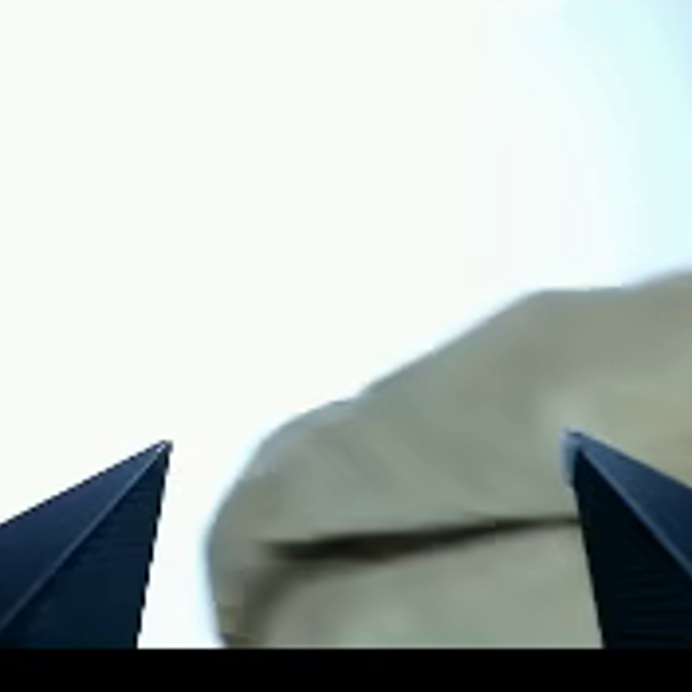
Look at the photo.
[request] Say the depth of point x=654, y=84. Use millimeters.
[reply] 442
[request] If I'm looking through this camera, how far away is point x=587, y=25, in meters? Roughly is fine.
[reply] 0.44
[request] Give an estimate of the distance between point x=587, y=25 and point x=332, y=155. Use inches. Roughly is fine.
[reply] 5
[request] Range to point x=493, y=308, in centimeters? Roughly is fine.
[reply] 44
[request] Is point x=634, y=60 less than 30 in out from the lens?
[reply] Yes
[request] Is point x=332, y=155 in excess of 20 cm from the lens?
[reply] Yes
